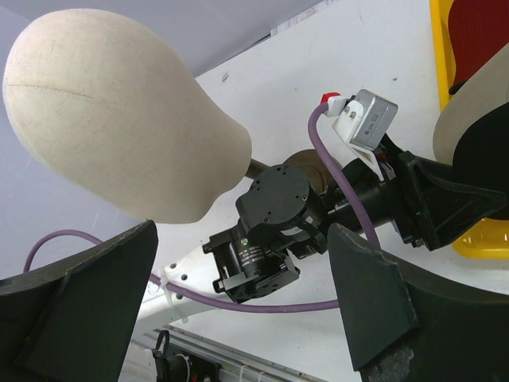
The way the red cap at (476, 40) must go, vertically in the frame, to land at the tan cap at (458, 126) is down.
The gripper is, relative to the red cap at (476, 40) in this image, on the left.
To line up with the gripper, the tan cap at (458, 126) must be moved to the left in this image.
